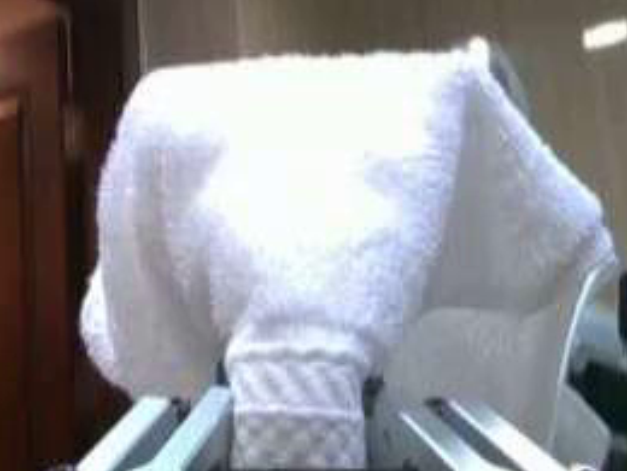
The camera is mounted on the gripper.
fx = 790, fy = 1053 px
Which has the larger distance to the camera, the point at (321, 39) or the point at (39, 49)?
1) the point at (321, 39) 2) the point at (39, 49)
1)
What depth would a depth sensor at the camera report for the point at (54, 283)?
1) 2.05 m 2) 10.80 m 3) 6.21 m 4) 3.57 m
1)
the depth at the point at (32, 416)?
1) 1.18 m 2) 3.57 m 3) 2.05 m
3)
What depth would a depth sensor at the camera report for the point at (49, 271)?
1) 2.06 m 2) 1.04 m
1)
What's the z-distance of the point at (68, 240) from the camera?
1) 1.44 m 2) 2.05 m
2)
Depth to the point at (119, 59), please.
1) 1.30 m 2) 2.02 m
2)
